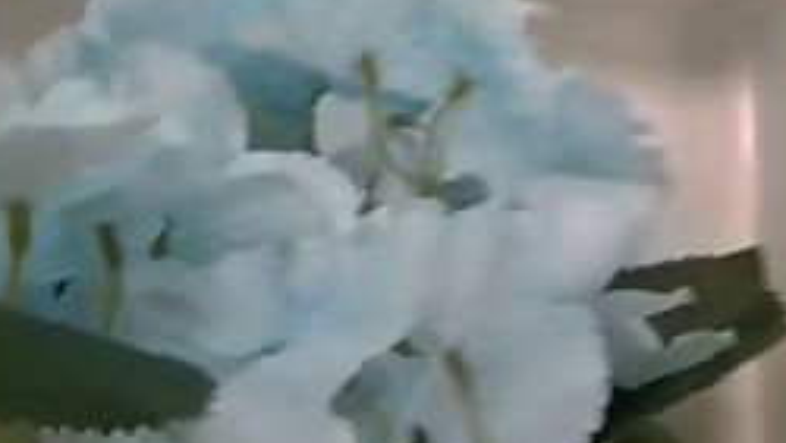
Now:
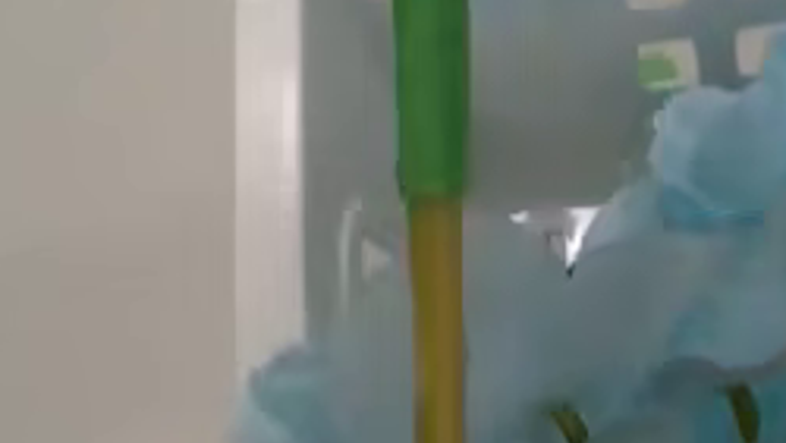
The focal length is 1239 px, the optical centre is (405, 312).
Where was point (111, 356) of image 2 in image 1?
out of view
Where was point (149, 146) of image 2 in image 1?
out of view
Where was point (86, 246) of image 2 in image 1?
out of view
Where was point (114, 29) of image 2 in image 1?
out of view
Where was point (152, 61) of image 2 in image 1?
out of view
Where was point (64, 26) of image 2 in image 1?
out of view
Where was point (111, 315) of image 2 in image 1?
out of view
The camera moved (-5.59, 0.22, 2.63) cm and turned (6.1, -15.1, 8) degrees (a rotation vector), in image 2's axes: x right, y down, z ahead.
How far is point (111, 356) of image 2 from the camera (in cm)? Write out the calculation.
Same point in image 1: out of view, so can't triangulate
Estimated depth ≈ 39.1 cm
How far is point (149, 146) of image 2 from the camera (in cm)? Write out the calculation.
Same point in image 1: out of view, so can't triangulate
Estimated depth ≈ 40.6 cm
